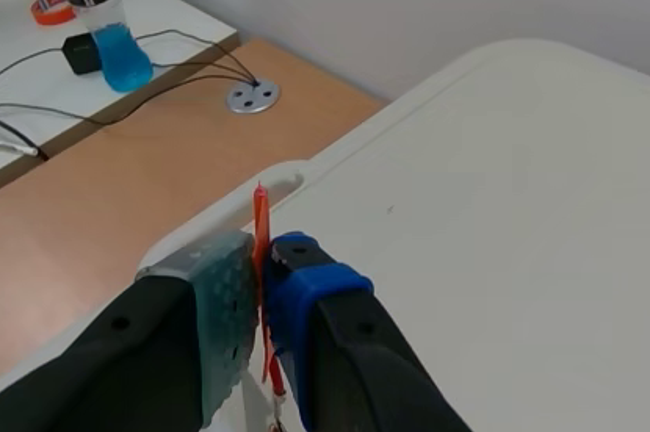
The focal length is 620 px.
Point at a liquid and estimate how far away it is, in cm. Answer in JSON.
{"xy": [129, 68], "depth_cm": 87.9}
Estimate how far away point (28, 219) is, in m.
0.75
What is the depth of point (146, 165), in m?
0.79
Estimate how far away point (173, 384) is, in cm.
9.5
